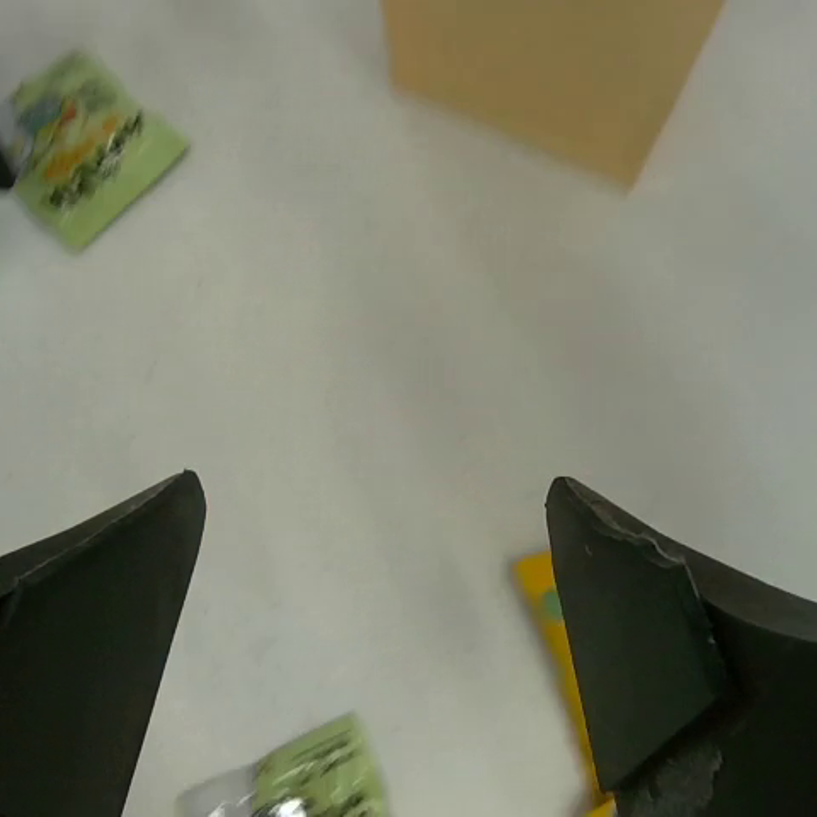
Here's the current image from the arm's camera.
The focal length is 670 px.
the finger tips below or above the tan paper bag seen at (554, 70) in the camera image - below
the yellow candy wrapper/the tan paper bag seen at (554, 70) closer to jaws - the yellow candy wrapper
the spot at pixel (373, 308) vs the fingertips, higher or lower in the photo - higher
